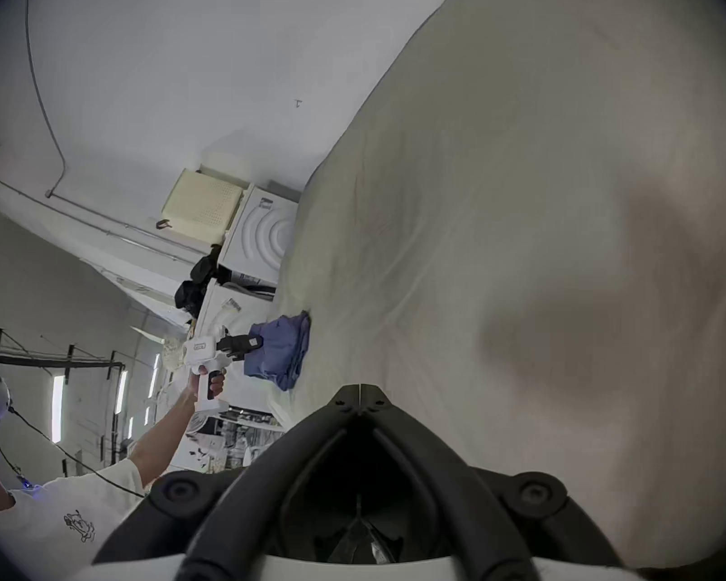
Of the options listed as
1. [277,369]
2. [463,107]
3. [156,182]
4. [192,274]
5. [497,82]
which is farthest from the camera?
[156,182]

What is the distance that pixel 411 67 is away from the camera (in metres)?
0.461

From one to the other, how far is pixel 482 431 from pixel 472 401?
0.023 meters

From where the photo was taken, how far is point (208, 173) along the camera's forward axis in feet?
4.796

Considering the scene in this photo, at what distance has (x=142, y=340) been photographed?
3635 millimetres

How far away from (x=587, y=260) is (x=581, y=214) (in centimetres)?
3.0

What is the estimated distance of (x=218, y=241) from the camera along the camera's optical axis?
1.468 m

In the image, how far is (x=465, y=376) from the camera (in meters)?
0.169

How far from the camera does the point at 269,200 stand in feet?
4.644

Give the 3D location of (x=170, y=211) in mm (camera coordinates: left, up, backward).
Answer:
(1156, 454, -1213)

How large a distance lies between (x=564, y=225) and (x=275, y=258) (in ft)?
4.467

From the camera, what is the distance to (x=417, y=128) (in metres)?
0.332

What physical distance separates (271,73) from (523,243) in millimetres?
1242

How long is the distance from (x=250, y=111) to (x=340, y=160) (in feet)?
2.324

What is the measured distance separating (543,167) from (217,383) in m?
0.714

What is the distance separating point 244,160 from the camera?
1348mm

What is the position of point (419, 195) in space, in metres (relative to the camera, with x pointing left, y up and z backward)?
(-0.067, 0.111, -0.283)

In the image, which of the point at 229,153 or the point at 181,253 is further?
the point at 181,253

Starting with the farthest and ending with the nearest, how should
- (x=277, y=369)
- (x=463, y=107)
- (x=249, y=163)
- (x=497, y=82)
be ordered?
(x=249, y=163), (x=277, y=369), (x=463, y=107), (x=497, y=82)

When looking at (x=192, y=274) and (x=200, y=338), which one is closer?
(x=200, y=338)

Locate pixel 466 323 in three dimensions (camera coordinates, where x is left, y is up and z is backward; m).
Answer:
(-0.077, -0.025, -0.181)

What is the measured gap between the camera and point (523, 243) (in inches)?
5.93

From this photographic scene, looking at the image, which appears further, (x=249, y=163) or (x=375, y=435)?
(x=249, y=163)
